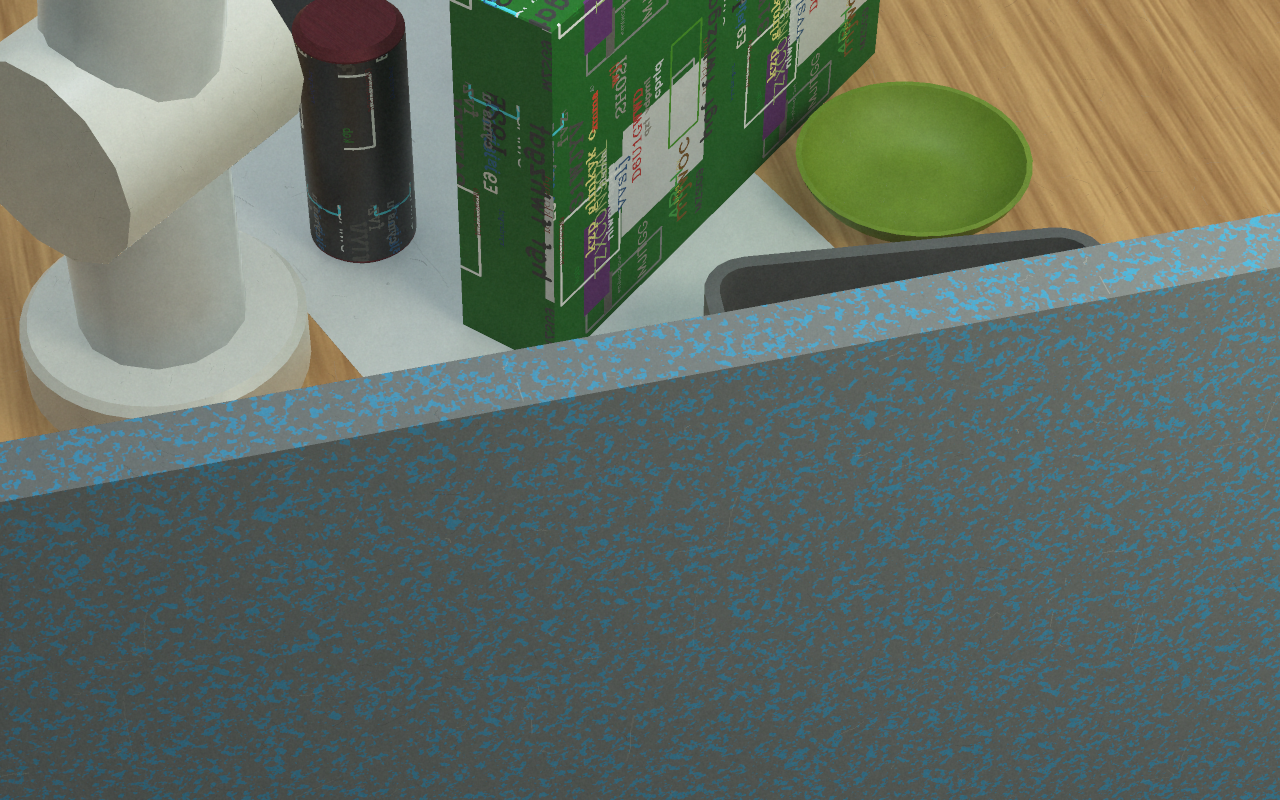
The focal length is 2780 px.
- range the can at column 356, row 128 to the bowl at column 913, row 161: 0.30 m
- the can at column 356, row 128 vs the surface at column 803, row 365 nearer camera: The surface at column 803, row 365
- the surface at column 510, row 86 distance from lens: 1.22 m
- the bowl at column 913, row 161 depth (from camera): 1.43 m
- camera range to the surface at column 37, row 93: 1.15 m
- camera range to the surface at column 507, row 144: 1.25 m
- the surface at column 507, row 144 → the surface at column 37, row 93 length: 0.21 m
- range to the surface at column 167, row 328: 1.26 m
